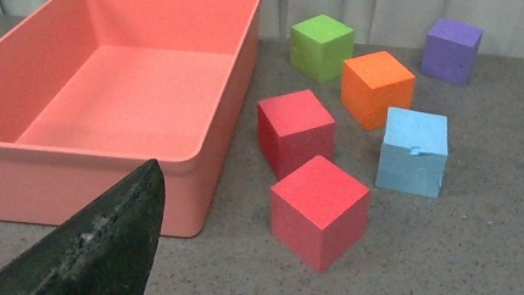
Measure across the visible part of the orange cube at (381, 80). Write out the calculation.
Physical size ≈ 8.3 cm
Edge pixels: (347, 109), (401, 64)
Size in pixels = sqrt((401 - 347)^2 + (109 - 64)^2) = 70 px
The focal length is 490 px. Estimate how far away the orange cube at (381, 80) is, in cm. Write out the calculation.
Depth = focal length * physical size / size in pixels = 490 * 8.3 / 70 = 58.1 cm
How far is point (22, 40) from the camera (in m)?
0.513
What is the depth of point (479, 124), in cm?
58.3
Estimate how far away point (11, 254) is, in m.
0.398
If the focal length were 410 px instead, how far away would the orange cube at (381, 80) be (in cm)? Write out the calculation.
Depth = focal length * physical size / size in pixels = 410 * 8.3 / 70 = 48.6 cm
